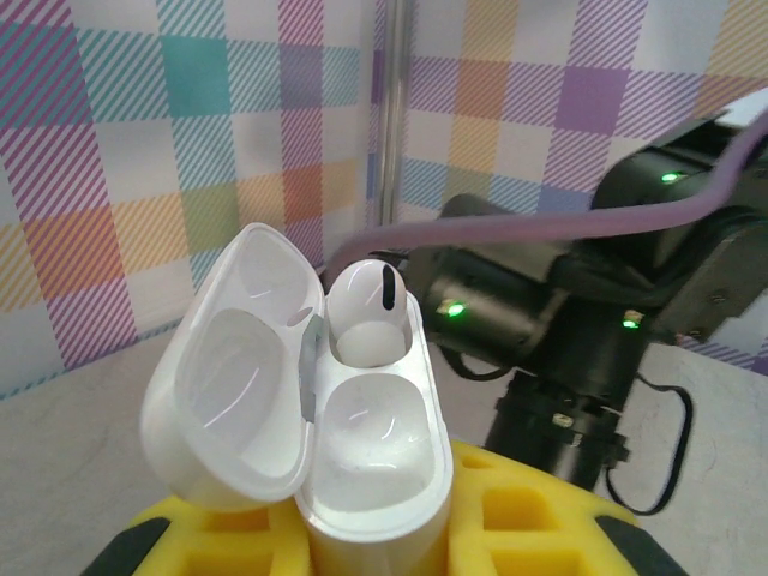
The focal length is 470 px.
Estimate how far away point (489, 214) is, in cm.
20.3
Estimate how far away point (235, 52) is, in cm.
59.8
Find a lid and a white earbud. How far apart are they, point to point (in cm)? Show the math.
Lid: at (244, 387), depth ≈ 6.1 cm
White earbud: at (366, 297), depth ≈ 8.4 cm
Difference in the image plane ≈ 1.9 cm
Depth difference = 8.4 - 6.1 = 2.3 cm
Distance = sqrt(difference in the image plane^2 + depth difference^2) = sqrt(1.9^2 + 2.3^2) = 3.0 cm
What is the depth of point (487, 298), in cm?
20.3
